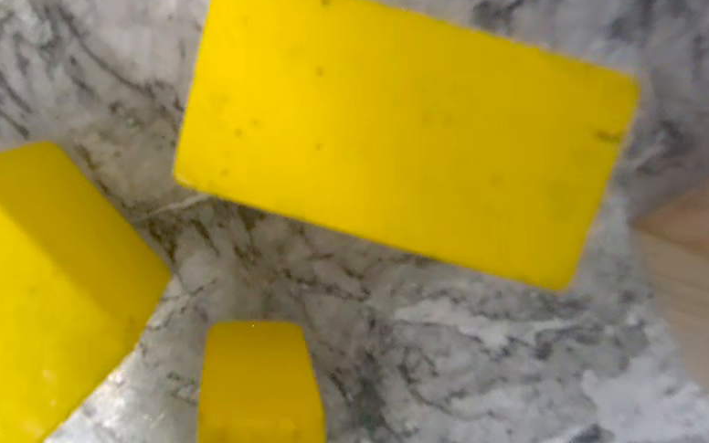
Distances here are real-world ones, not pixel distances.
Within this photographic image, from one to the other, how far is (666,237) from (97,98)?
0.085m

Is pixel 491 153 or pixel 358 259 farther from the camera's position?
pixel 358 259

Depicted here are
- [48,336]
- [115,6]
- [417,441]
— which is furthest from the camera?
[417,441]

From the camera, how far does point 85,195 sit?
0.274 feet

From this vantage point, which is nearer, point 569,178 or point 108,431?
point 569,178

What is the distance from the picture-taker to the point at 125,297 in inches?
2.89

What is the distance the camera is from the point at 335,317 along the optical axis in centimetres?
10.1

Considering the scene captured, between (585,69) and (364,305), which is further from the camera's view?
(364,305)

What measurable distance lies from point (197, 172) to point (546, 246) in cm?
4.2

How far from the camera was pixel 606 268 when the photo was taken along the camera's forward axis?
0.348 ft

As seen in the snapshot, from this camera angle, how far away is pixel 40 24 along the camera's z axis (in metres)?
0.086

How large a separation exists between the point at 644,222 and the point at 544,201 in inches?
1.31

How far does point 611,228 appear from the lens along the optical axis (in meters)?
0.105

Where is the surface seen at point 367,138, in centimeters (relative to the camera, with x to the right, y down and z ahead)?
(0.1, -0.9, 7.3)

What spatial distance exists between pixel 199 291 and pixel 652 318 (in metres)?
0.073

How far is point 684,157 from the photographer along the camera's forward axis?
104 mm

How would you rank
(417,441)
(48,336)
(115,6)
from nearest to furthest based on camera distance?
(48,336) → (115,6) → (417,441)

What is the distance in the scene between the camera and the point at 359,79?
0.071 metres

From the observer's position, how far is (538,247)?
0.257 feet

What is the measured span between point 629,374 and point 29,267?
0.094 m

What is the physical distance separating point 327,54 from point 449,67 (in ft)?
0.045

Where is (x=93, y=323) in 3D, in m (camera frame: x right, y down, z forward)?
(-0.030, 0.011, 0.066)

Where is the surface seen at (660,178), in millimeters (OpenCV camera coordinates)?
(45, -6, 104)
